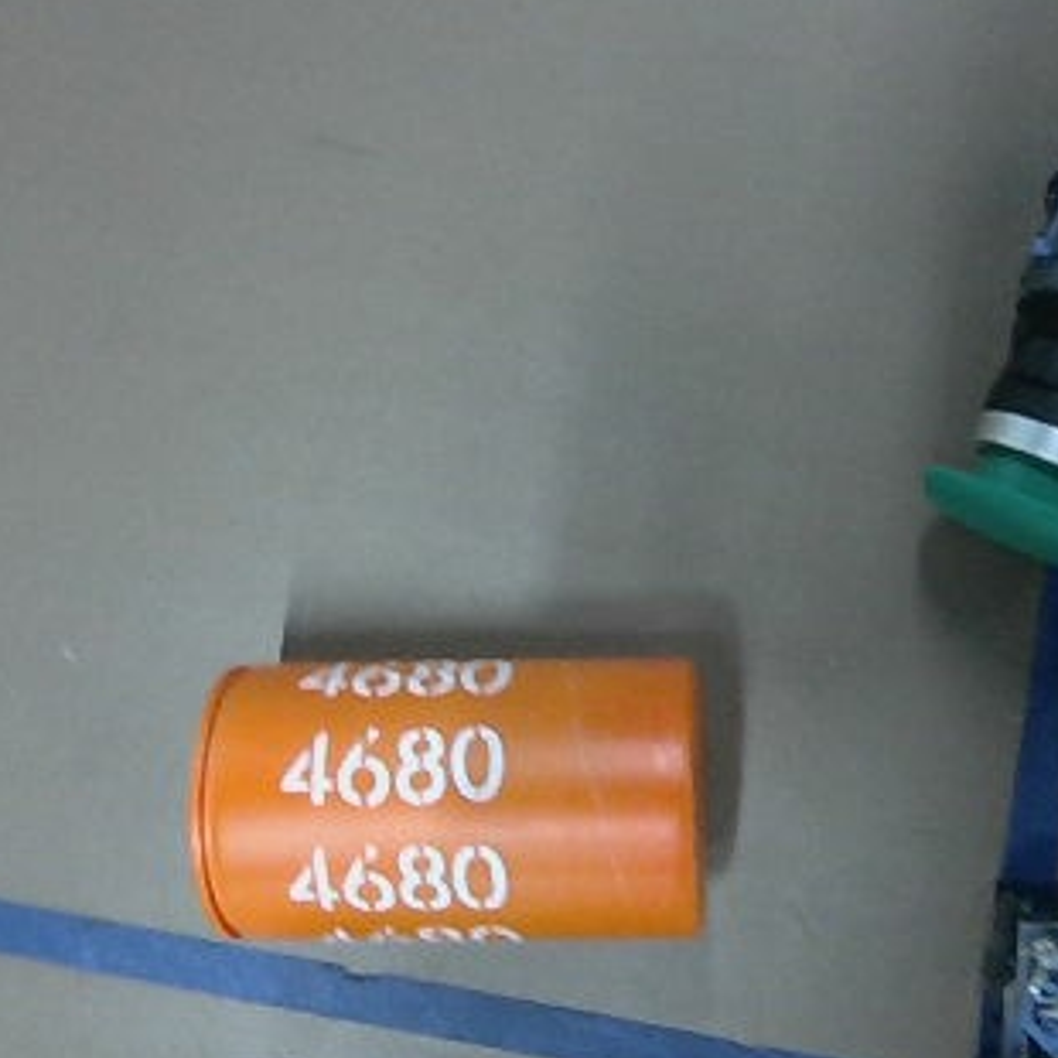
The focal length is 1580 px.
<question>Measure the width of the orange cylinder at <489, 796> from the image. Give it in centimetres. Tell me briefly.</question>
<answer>roughly 4.5 centimeters</answer>
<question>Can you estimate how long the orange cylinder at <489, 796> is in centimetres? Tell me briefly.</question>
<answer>Around 8.1 centimeters, longest side.</answer>
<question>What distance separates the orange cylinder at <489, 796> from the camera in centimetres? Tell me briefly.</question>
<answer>24.9 centimeters.</answer>
